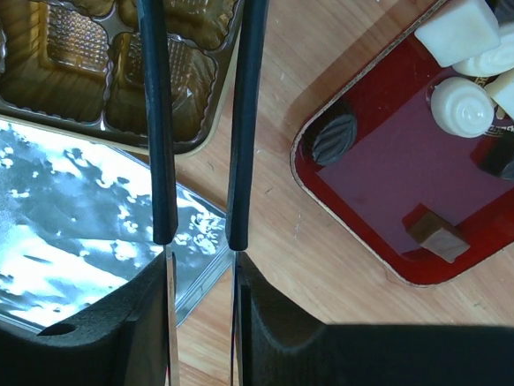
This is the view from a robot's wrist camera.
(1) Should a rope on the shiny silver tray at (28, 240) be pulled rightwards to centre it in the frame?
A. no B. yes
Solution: B
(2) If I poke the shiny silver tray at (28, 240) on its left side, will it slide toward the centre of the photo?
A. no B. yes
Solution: B
